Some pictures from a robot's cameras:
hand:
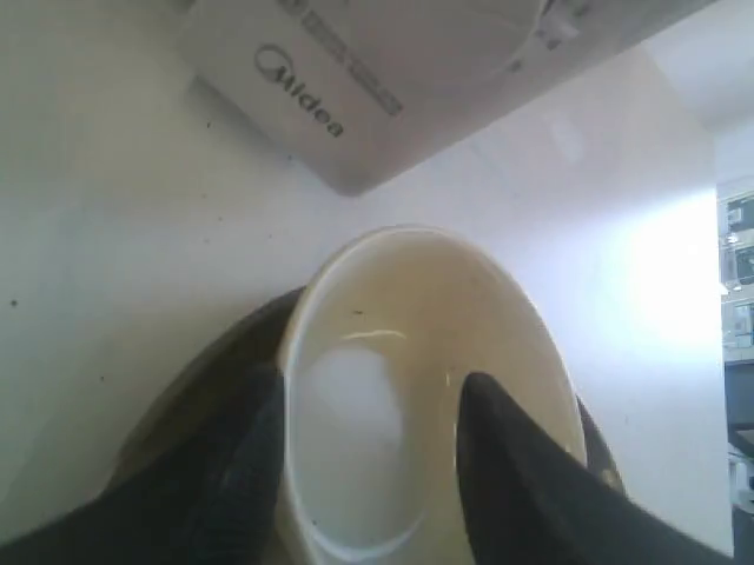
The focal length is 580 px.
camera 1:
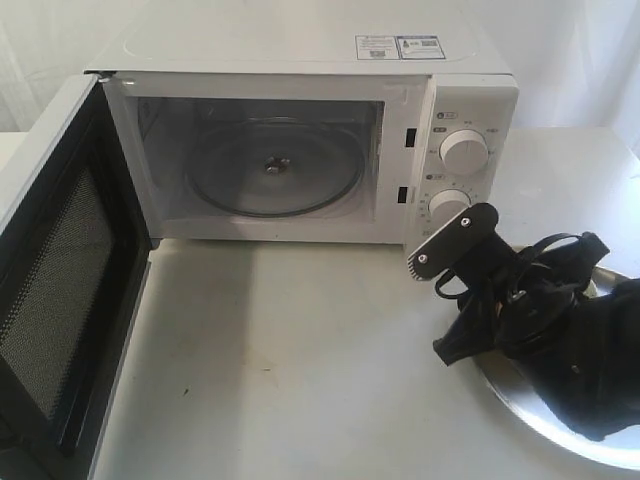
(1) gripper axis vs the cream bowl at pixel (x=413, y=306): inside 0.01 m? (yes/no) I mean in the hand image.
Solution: No.
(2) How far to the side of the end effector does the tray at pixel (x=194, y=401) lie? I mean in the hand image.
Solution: Estimate: 0.053 m to the left.
